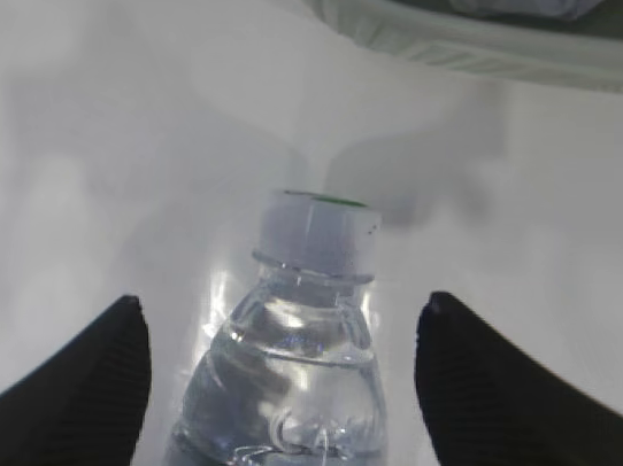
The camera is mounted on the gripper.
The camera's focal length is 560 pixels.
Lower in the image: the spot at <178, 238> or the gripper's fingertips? The gripper's fingertips.
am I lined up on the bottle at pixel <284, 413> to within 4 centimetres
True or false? False.
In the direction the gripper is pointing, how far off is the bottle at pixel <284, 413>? 22 millimetres.
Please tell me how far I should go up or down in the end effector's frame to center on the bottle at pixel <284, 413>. 52 millimetres down.
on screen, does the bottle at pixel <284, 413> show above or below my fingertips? Below.
